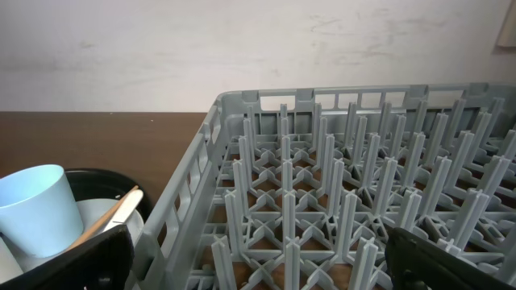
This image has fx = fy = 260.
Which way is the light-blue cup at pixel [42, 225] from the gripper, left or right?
Left
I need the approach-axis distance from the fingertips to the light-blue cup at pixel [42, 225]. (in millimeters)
135 mm
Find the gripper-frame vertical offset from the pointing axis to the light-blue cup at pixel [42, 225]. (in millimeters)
Down: 117 mm
